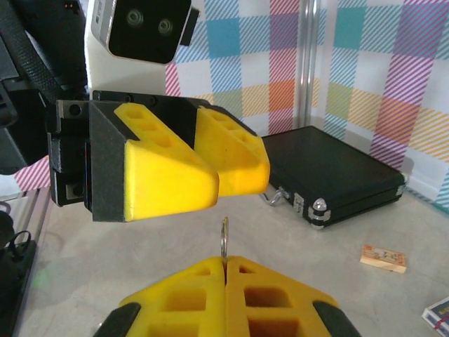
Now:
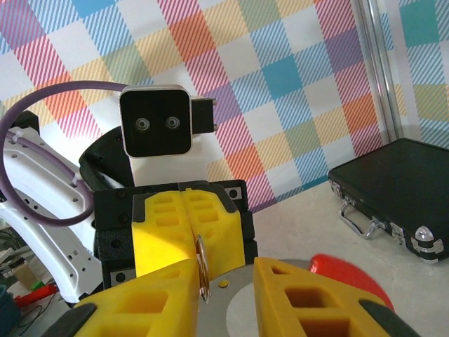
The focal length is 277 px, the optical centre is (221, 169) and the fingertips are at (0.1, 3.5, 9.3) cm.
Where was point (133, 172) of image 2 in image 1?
[88, 66]
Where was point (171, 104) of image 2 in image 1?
[172, 4]
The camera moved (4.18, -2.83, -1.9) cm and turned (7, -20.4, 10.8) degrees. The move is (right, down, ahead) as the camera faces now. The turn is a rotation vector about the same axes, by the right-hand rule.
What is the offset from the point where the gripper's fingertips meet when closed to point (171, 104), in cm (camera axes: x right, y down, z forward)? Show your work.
Same point in image 1: (172, 4)
Lens distortion: small
Corrected for the turn = (172, 4) rotated by (-7, 20.4, -10.8) degrees = (246, 51)
Shift in x = 246 - 171 = 75 px
Pixels from centre = 246 - 221 = 25 px
Depth = (focal length × move right - pixels from centre × move ahead) / shift = (277 × 4.18 - 25 × (-1.9)) / 75 = (1157.86 - (-47.5)) / 75 = 1205.36 / 75 = 16.1 cm
Right of the camera = (x - centre x) × depth / focal length = (171 - 221) × 16.1 / 277 = -2.9 cm
Down from the camera = (y - centre y) × depth / focal length = (104 - 169) × 16.1 / 277 = -3.8 cm
From the fingertips = (right, down, depth) - fingertips = (-2.9, -3.8, 16.1) - (0.1, 3.5, 9.3) = (-3.0, -7.3, 6.8) cm
Would the fingertips close on that exact spot? no
